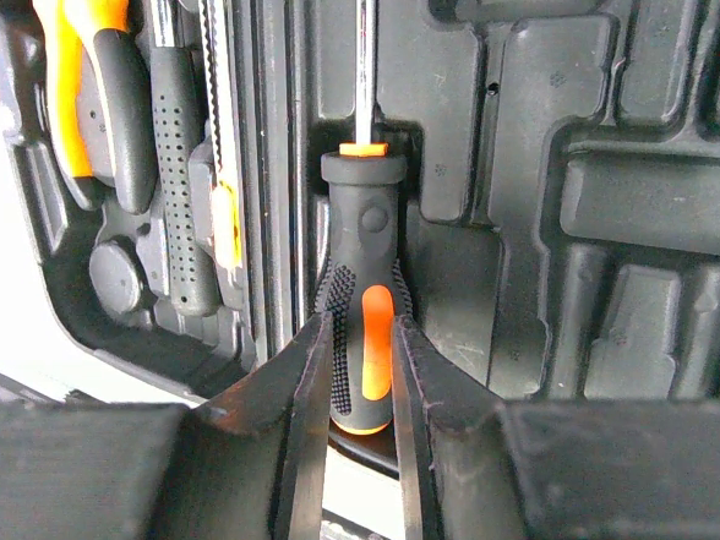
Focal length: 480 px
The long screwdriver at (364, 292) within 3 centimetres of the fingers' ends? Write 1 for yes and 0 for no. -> 1
